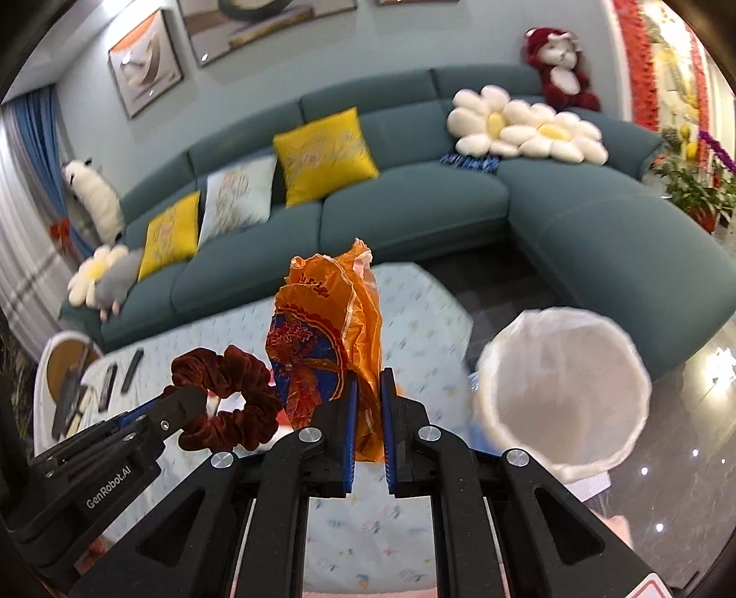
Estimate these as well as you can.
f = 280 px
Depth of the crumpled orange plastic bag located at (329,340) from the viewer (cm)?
14.0
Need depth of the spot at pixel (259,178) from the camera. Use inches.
46.2
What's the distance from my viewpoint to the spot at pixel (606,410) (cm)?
31.7
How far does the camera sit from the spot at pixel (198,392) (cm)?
14.2
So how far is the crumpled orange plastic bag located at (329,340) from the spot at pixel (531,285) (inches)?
44.8
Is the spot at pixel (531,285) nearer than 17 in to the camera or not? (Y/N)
N
